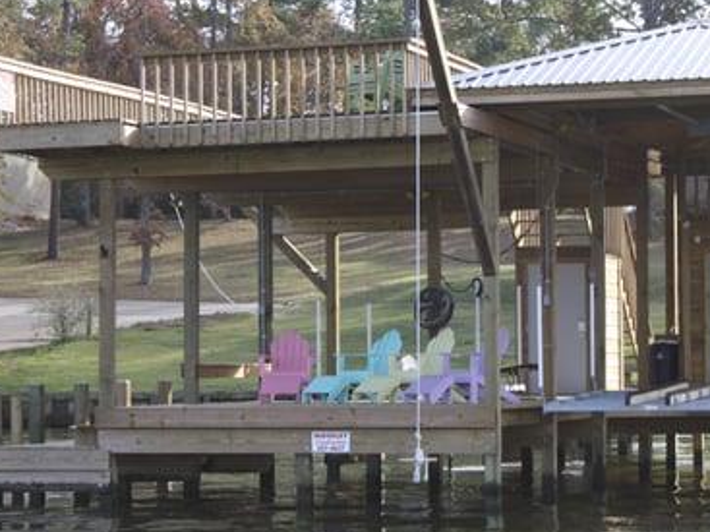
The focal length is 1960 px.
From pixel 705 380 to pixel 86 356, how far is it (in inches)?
933

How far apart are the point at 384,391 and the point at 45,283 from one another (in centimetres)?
4124

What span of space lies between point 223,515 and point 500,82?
20.1 ft

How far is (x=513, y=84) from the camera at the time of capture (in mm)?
21211

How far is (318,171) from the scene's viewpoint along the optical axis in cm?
2291

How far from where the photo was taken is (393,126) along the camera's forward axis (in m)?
21.4

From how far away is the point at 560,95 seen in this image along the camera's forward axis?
21.2m

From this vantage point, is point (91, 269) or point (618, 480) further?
point (91, 269)

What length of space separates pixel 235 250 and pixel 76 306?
14562 millimetres

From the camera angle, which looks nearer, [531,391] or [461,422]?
[461,422]

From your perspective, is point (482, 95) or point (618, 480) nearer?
point (482, 95)

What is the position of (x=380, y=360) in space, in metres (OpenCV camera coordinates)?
(0.28, 1.06, 22.07)

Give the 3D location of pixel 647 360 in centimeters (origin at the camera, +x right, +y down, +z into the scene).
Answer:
(405, 131, 2714)

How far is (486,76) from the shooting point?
865 inches

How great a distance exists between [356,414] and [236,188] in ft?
19.6

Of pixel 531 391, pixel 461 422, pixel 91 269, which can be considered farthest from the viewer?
pixel 91 269

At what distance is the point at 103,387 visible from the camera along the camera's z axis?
2254cm

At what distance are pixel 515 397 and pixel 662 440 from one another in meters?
15.6

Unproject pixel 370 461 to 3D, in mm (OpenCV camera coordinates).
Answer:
(178, 2242, 22568)

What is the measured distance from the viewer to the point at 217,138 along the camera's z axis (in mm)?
22013

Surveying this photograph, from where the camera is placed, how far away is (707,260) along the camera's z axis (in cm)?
2620

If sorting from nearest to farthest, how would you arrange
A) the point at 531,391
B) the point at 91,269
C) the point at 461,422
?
the point at 461,422 < the point at 531,391 < the point at 91,269

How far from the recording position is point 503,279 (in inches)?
2138
